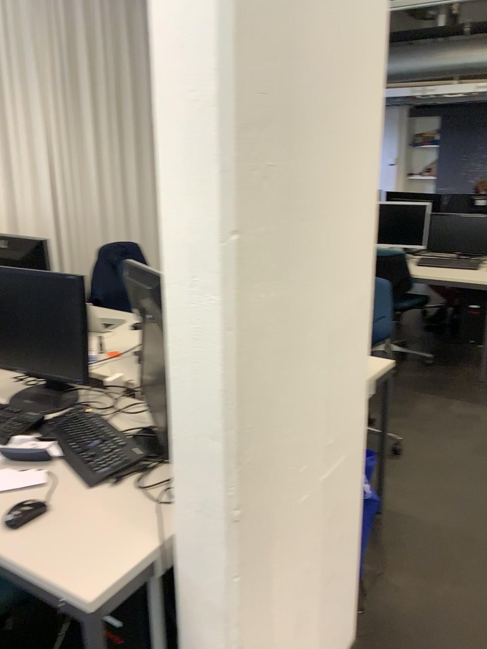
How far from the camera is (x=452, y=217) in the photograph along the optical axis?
4.72 metres

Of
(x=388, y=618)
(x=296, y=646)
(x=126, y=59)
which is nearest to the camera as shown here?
(x=296, y=646)

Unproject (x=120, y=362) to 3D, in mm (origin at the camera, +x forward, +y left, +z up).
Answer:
(2524, 521, -162)

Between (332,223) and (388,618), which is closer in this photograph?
(332,223)

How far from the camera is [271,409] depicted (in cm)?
127

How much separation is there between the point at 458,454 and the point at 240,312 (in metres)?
2.50

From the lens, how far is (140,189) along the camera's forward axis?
479cm

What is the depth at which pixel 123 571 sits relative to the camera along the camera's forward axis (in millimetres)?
1250

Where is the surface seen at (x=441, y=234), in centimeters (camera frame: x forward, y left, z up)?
(468, -157, 71)

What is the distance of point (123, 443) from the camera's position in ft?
5.69

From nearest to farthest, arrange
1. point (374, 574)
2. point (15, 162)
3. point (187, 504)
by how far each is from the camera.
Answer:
point (187, 504) < point (374, 574) < point (15, 162)

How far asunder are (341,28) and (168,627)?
141 centimetres

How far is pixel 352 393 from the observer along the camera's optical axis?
167 centimetres

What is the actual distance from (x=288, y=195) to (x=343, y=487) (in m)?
0.93

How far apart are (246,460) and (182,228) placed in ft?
1.60

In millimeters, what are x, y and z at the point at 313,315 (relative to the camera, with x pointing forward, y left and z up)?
(1371, -162, 21)

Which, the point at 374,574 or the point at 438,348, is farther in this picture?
the point at 438,348

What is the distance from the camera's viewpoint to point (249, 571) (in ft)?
4.28

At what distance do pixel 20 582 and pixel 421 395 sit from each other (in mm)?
3155

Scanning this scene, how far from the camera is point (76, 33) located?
4.06 m

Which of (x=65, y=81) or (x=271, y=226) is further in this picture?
(x=65, y=81)

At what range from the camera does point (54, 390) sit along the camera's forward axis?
2.15m

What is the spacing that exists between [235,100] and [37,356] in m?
1.31
